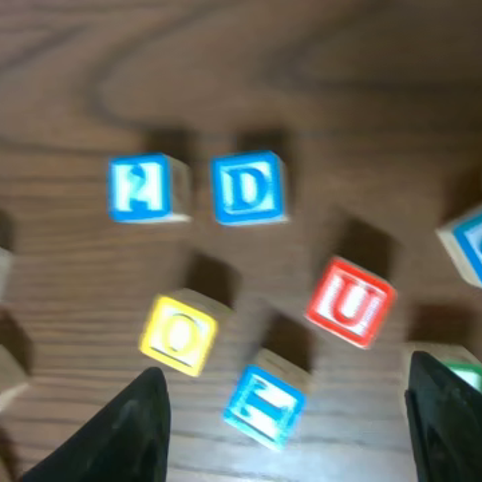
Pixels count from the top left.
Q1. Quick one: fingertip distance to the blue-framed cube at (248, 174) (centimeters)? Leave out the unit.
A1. 12.1

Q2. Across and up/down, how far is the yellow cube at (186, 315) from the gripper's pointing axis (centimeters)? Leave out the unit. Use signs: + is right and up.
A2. -4.2, -4.4

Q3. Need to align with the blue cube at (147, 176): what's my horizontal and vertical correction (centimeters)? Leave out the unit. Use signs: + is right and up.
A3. -6.1, 1.4

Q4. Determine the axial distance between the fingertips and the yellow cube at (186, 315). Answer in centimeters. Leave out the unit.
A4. 9.6

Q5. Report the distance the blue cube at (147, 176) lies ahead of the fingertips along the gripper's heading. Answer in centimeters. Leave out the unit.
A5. 12.5

